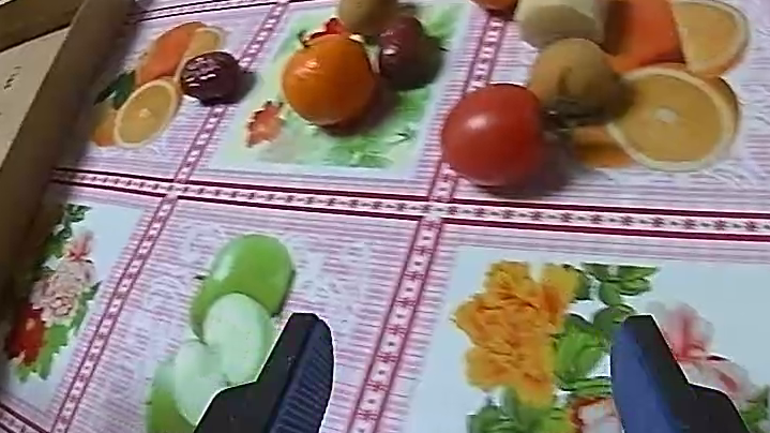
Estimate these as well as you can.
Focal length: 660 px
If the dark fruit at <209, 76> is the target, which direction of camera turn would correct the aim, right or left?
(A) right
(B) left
B
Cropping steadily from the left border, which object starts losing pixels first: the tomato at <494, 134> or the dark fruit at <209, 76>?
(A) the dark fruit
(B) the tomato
A
